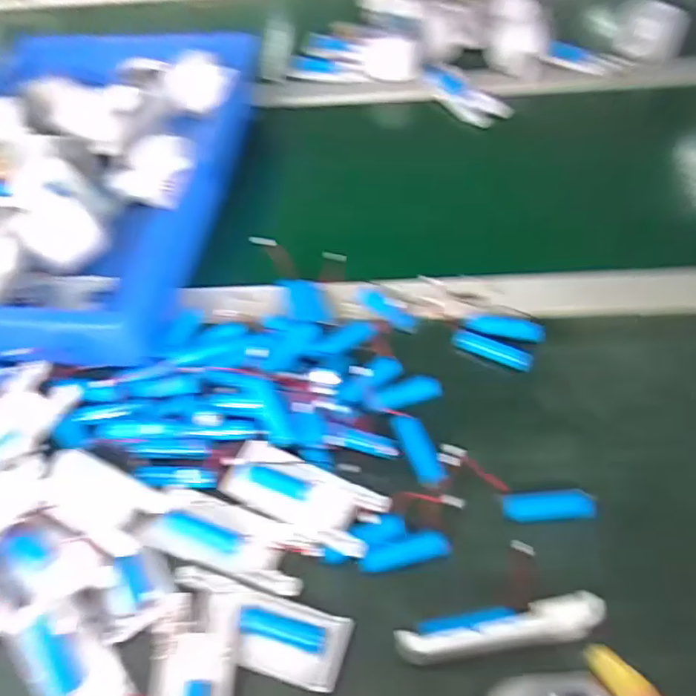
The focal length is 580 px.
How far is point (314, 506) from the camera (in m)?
0.362
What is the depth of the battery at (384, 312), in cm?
48.4
